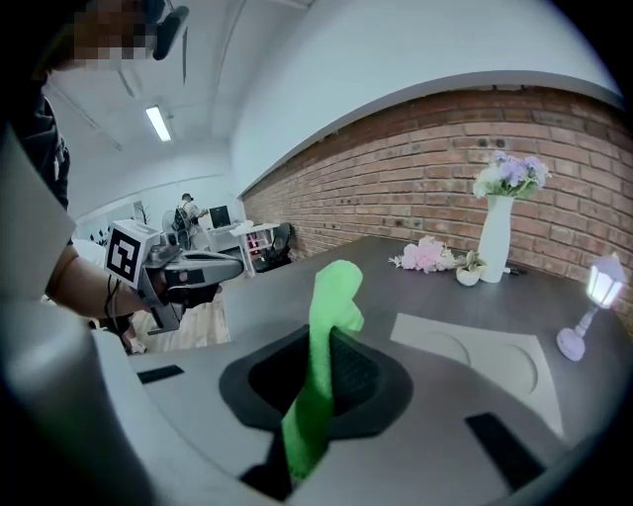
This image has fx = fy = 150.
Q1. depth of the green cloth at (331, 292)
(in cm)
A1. 10.9 cm

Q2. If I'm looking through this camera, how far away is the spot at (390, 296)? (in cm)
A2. 32.4 cm

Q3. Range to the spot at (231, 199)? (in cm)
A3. 342.9 cm

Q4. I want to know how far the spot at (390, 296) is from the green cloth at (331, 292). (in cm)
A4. 27.5 cm

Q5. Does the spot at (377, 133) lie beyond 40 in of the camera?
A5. no

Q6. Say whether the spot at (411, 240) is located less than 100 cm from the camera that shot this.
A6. yes

